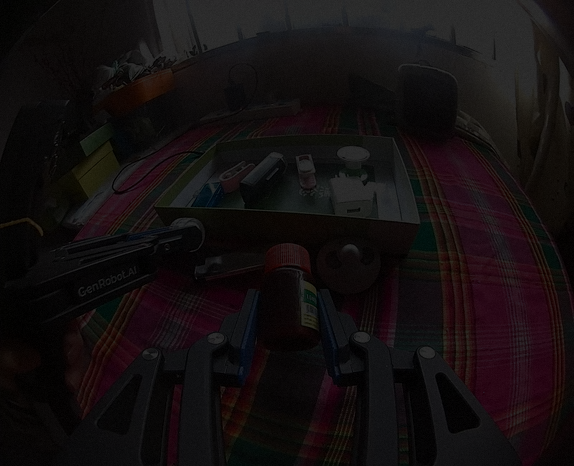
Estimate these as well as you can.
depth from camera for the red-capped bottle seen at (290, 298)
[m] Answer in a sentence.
In this image, the depth of the red-capped bottle seen at (290, 298) is roughly 0.102 m.
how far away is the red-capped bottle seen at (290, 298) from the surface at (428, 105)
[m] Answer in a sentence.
As the crow flies, the surface at (428, 105) to the red-capped bottle seen at (290, 298) is 0.381 m.
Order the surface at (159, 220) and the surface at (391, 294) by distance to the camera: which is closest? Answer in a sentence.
For the surface at (159, 220) versus the surface at (391, 294), closer to the camera is the surface at (391, 294).
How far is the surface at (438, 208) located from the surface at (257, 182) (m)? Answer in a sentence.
The surface at (438, 208) and the surface at (257, 182) are 0.188 m apart.
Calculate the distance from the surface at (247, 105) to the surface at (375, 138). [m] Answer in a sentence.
The distance separating the surface at (247, 105) and the surface at (375, 138) is roughly 0.398 m.
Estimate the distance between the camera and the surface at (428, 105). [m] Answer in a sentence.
Relative to the camera, the surface at (428, 105) sits at a depth of 0.259 m.
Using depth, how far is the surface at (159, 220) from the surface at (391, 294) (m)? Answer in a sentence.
Between the surface at (159, 220) and the surface at (391, 294), the distance is 0.260 m.
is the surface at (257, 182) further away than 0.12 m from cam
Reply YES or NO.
YES
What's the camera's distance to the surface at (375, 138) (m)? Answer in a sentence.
The surface at (375, 138) appears at a camera distance of 0.227 m.
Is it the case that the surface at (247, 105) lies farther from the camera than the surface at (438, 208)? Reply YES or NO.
YES
